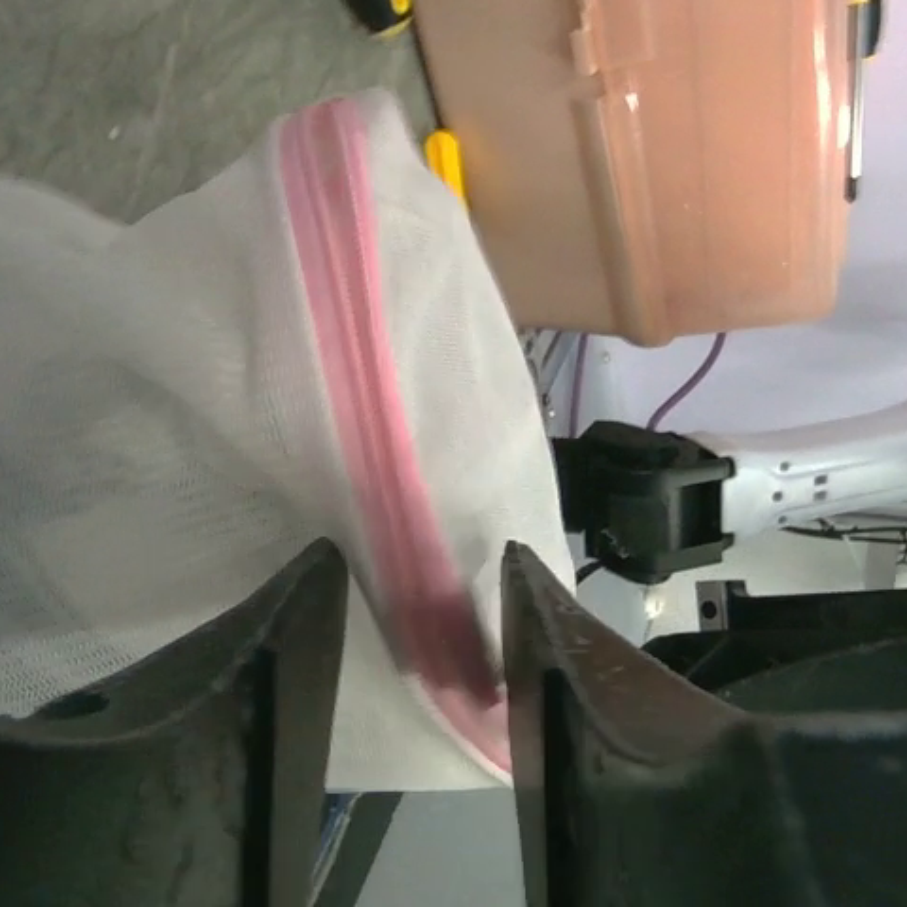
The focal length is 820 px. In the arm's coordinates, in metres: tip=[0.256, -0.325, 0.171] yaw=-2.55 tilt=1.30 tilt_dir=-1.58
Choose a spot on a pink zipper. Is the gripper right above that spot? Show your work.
Pink zipper: at (431, 618)
Going straight down, the gripper lands at: (421, 554)
Offset right in the image ~ -0.008 m
Offset up in the image ~ -0.010 m
Image right, in the arm's axes = (cos(yaw), sin(yaw)) = (cos(-2.55), sin(-2.55)) = (-0.830, -0.558)
Image up, in the arm's axes = (-sin(yaw), cos(yaw)) = (0.558, -0.830)
Move = offset right * image right + offset up * image up = -0.008 * (-0.830, -0.558) + (-0.010) * (0.558, -0.830) = (0.001, 0.013) m
Target = tip + move = (0.256, -0.325) + (0.001, 0.013) = (0.257, -0.312) m
Distance to move = sqrt(0.001**2 + 0.013**2) = 0.013 m
Lined up (within 0.02 m)? 0.013 < 0.02, so yes
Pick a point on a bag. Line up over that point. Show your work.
Bag: at (25, 414)
Going straight down, the gripper lands at: (421, 554)
Offset right in the image ~ -0.022 m
Offset up in the image ~ 0.027 m
Image right, in the arm's axes = (cos(yaw), sin(yaw)) = (cos(-2.55), sin(-2.55)) = (-0.830, -0.558)
Image up, in the arm's axes = (-sin(yaw), cos(yaw)) = (0.558, -0.830)
Move = offset right * image right + offset up * image up = -0.022 * (-0.830, -0.558) + 0.027 * (0.558, -0.830) = (0.033, -0.010) m
Target = tip + move = (0.256, -0.325) + (0.033, -0.010) = (0.289, -0.335) m
Distance to move = sqrt(0.033**2 + (-0.010)**2) = 0.034 m
Already lined up (within 0.02 m)? 0.034 >= 0.02, so no
